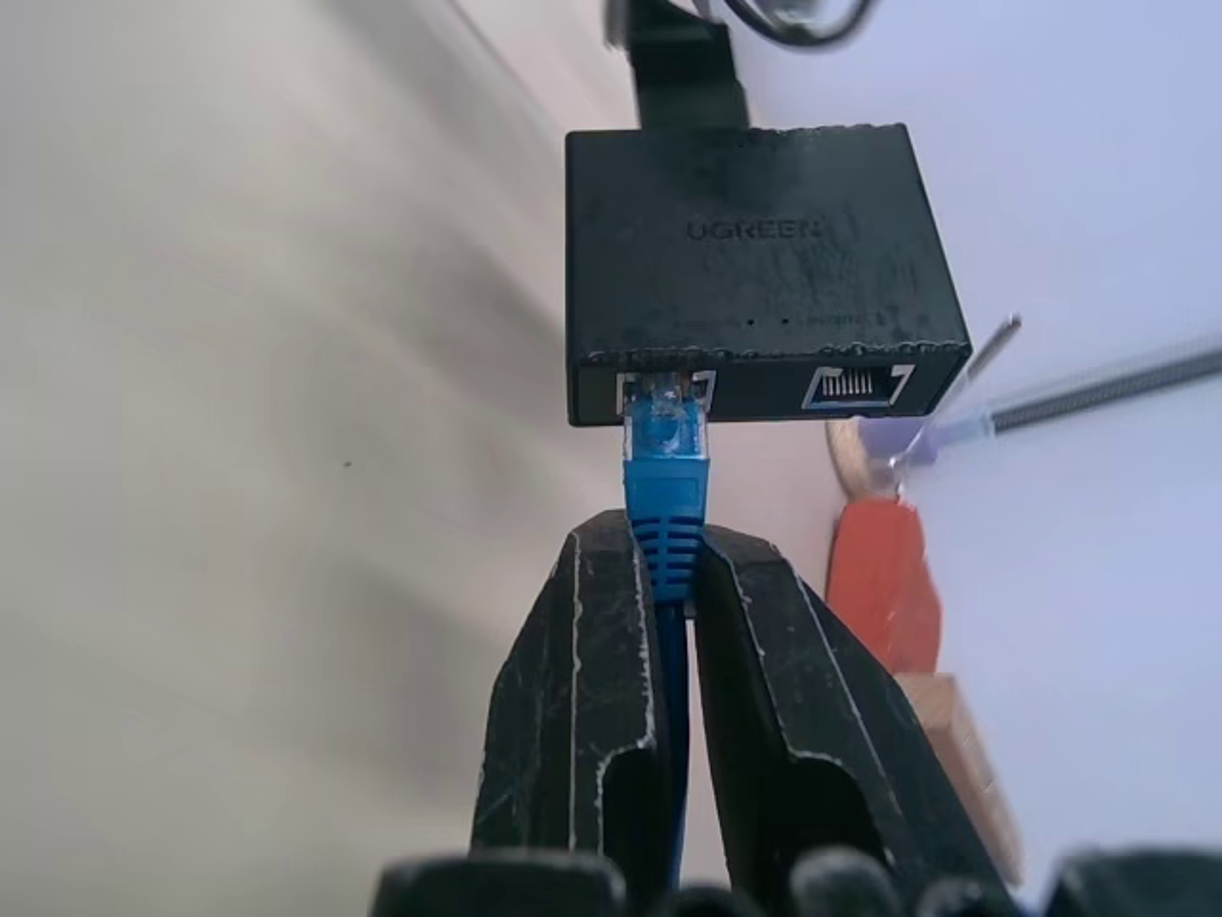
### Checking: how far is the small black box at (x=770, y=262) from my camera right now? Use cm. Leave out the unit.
11.7

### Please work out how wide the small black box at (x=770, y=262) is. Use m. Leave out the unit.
0.059

